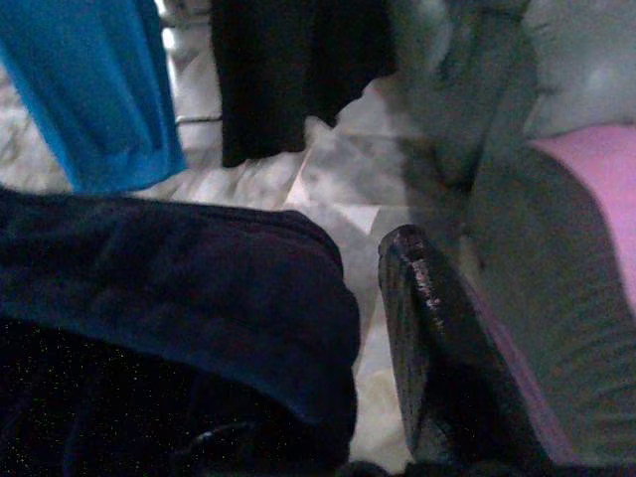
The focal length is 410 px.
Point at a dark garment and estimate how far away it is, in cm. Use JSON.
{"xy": [155, 318], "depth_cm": 8.3}
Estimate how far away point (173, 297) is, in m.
0.087
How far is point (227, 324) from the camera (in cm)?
8.3
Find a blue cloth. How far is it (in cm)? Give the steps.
Position in the image: (84, 60)
Opposite edges: (25, 102), (167, 78)
Size in the image = √((167 − 25)² + (102 − 78)²) = 144 px
Actual size ≈ 24.5 cm
Depth = focal length × actual size ÷ size in the image = 410 × 24.5 ÷ 144 = 69.8 cm
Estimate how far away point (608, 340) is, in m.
0.464
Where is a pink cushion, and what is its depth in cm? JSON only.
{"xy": [599, 153], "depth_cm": 53.5}
